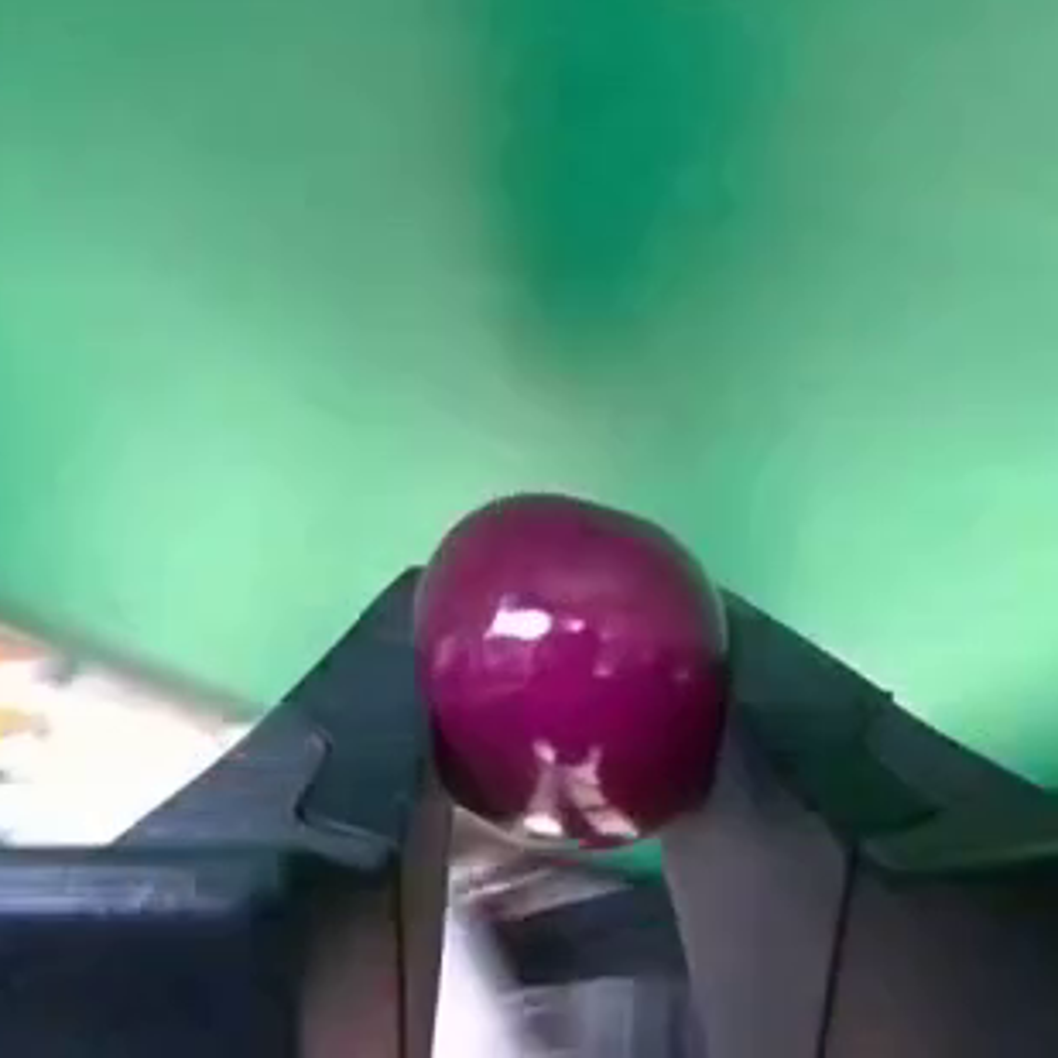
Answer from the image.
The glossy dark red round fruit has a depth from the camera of 7.8 centimetres.
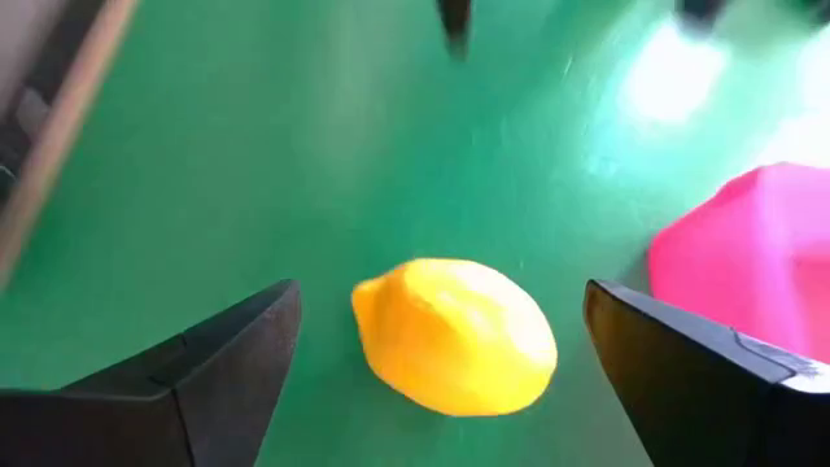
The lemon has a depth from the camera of 11.6 centimetres.
